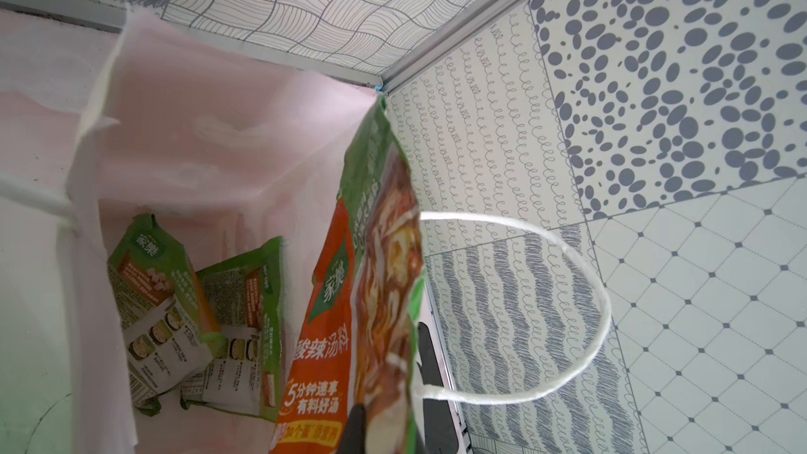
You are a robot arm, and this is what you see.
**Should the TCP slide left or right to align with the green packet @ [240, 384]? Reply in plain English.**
For the green packet @ [240, 384], it's left.

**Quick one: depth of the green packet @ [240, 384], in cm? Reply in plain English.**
Around 27.9 cm.

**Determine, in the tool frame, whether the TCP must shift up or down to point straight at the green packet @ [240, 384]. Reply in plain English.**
It's down in the gripper's frame.

